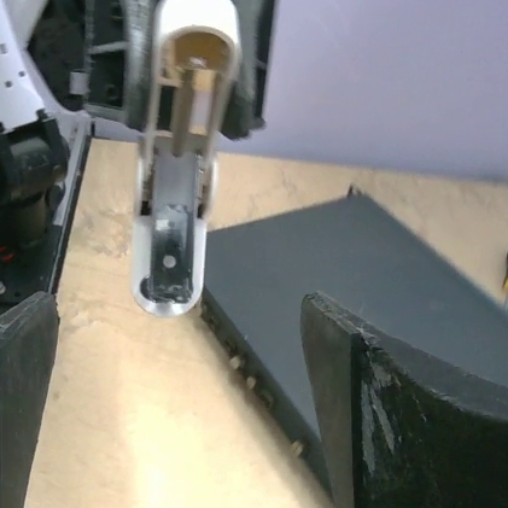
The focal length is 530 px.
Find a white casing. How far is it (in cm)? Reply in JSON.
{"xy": [194, 6], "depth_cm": 13.1}
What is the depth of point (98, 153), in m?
0.748
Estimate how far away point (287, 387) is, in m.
0.438
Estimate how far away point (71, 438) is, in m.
0.426
